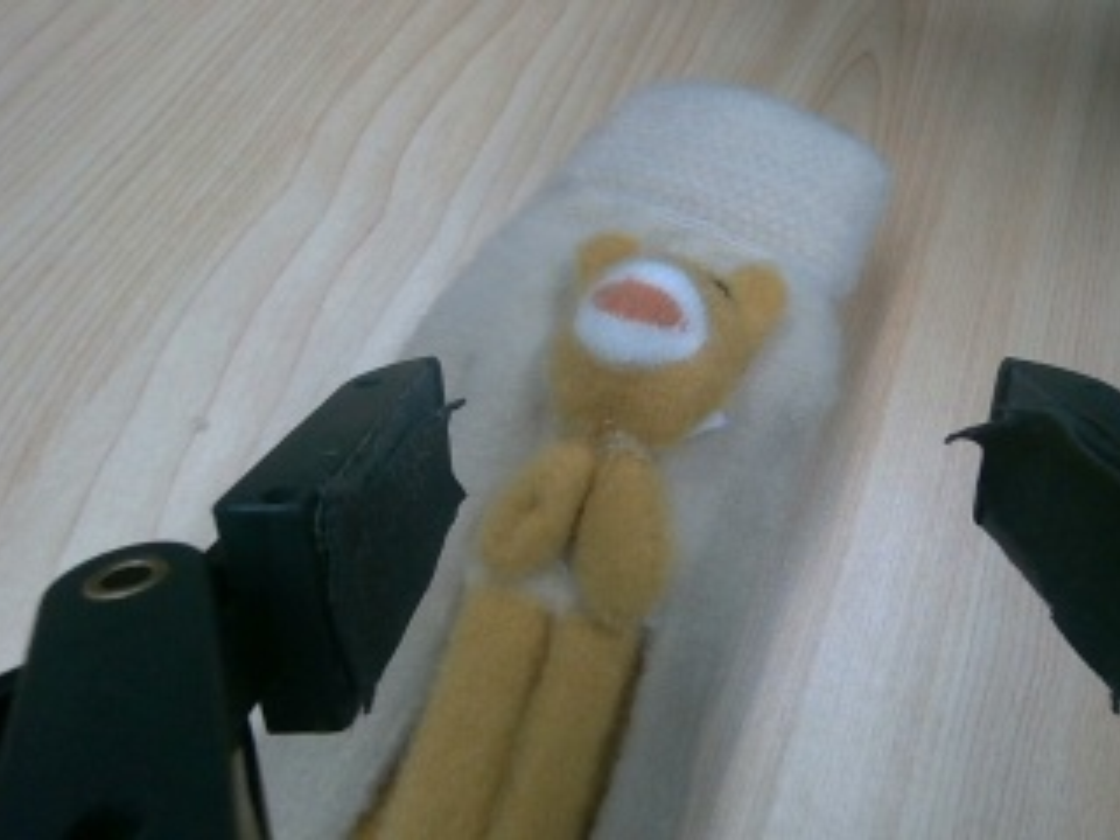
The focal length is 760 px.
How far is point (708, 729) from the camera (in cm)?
16.3
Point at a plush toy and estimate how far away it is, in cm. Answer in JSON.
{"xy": [656, 341], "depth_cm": 13.0}
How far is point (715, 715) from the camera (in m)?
0.16
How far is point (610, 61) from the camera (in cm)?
24.4
